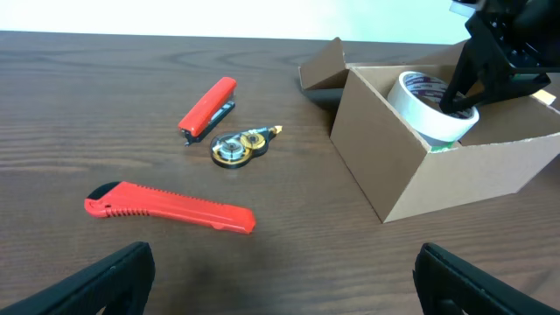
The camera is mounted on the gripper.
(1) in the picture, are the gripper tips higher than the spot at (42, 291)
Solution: yes
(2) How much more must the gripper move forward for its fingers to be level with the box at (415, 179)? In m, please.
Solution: 0.135 meters
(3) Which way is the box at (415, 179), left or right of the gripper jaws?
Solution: right
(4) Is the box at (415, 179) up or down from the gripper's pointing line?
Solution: down
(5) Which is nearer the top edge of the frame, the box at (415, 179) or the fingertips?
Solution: the box at (415, 179)
